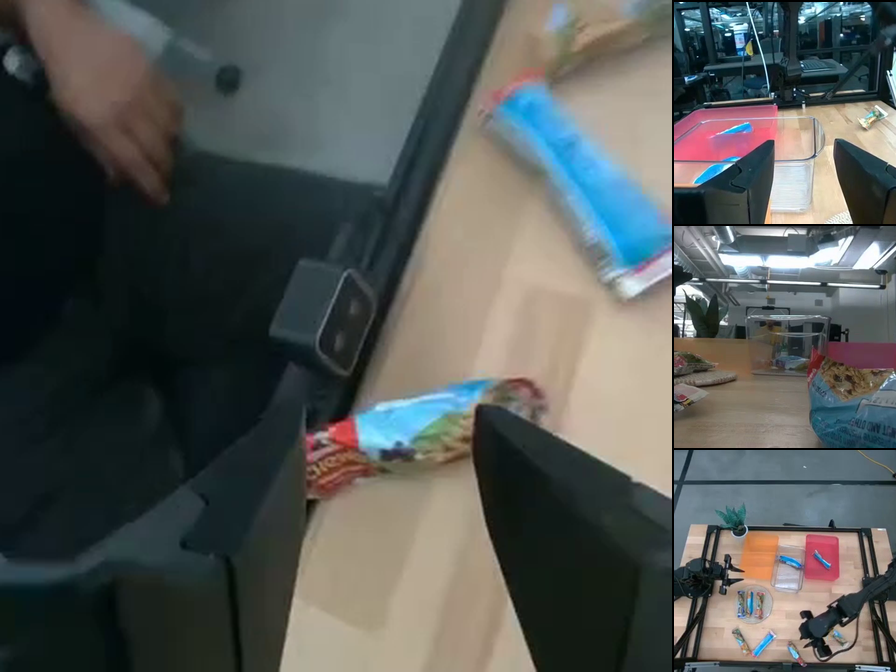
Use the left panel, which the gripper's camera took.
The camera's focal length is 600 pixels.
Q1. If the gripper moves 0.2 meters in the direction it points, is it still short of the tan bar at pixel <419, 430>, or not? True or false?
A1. False

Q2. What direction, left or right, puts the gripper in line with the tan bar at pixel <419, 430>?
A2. Right

